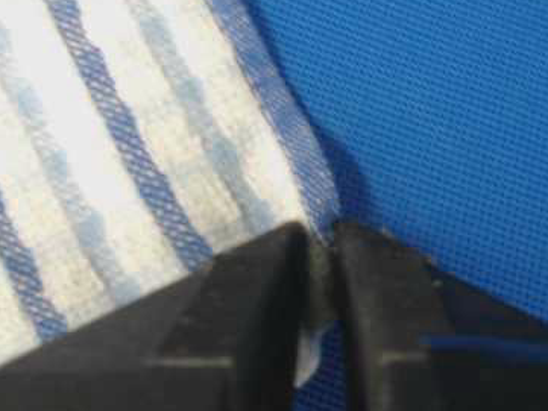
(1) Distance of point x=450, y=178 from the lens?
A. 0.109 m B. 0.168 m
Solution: B
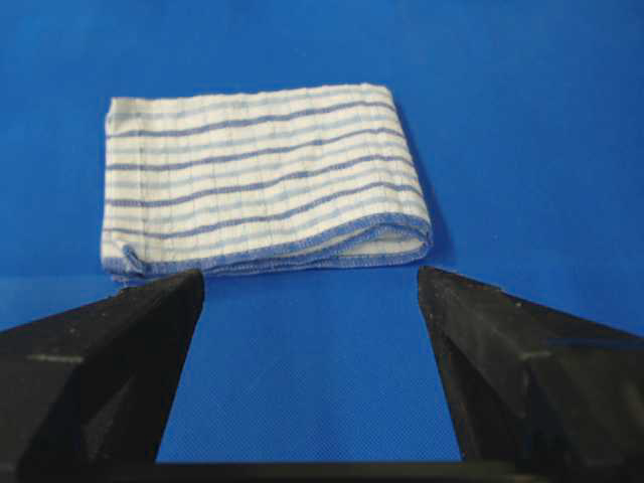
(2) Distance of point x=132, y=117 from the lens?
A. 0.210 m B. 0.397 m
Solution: B
